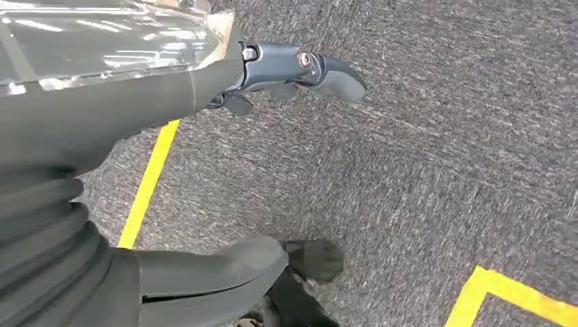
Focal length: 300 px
what depth is the point at (448,174) at
Roughly is fine. Tell me briefly.
601 mm.
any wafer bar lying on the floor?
No, none in view
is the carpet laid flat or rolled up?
Laid flat
Could you check if the carpet at (409,171) is closer to the camera than 400 mm? True or false?
false
At what distance from the camera does the point at (439,117) appear? Roughly is fine. Tell me briefly.
Looks like 612 mm.
Depth estimate for the point at (525,271), please. Roughly is fine. Tell me briefly.
566 mm from the camera.
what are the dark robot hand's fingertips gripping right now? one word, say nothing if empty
Nothing
